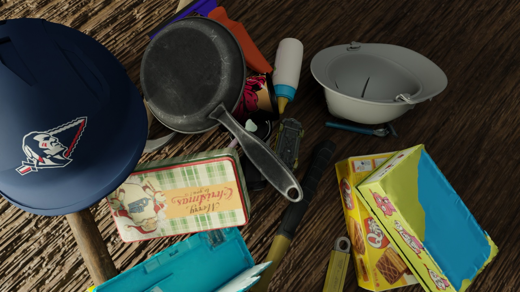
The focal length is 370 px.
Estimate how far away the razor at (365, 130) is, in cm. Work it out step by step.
Edge pixels: (325, 126), (394, 129)
True size across the view ≈ 13.5 cm
Size in pixels = √((394 - 325)² + (129 - 126)²) = 69 px
Depth = focal length × true size / size in pixels = 370 × 13.5 / 69 = 72.4 cm
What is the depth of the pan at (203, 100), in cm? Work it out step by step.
Edge pixels: (209, 18), (288, 200)
True size across the view ≈ 30.7 cm
Size in pixels = √((288 - 209)² + (200 - 18)²) = 198 px
Depth = focal length × true size / size in pixels = 370 × 30.7 / 198 = 57.4 cm
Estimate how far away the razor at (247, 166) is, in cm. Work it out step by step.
Edge pixels: (259, 123), (251, 190)
True size across the view ≈ 11.9 cm
Size in pixels = √((259 - 251)² + (190 - 123)²) = 67 px
Depth = focal length × true size / size in pixels = 370 × 11.9 / 67 = 65.7 cm
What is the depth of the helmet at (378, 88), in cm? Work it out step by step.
Edge pixels: (311, 73), (447, 83)
True size across the view ≈ 25.7 cm
Size in pixels = √((447 - 311)² + (83 - 73)²) = 136 px
Depth = focal length × true size / size in pixels = 370 × 25.7 / 136 = 69.9 cm
